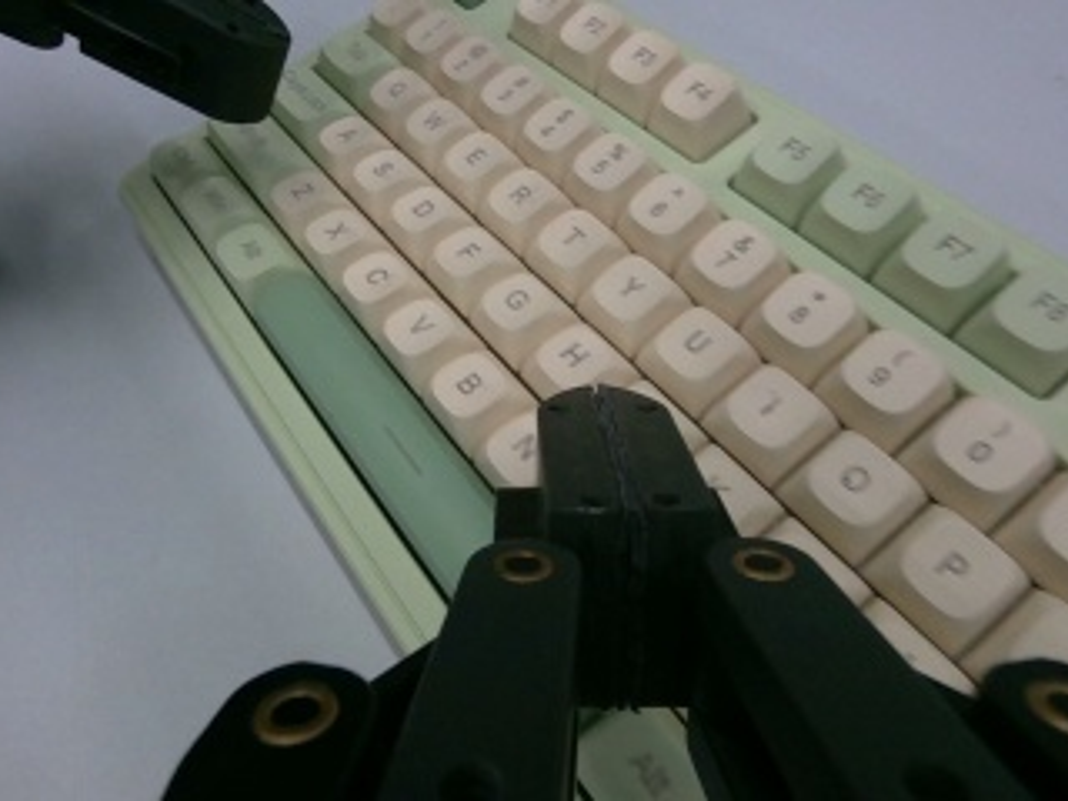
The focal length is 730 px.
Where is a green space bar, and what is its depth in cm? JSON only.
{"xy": [432, 492], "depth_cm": 13.4}
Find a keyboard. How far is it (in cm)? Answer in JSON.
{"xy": [522, 211], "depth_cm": 16.4}
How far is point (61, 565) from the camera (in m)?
0.169
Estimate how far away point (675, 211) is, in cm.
15.1
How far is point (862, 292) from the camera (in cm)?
14.0
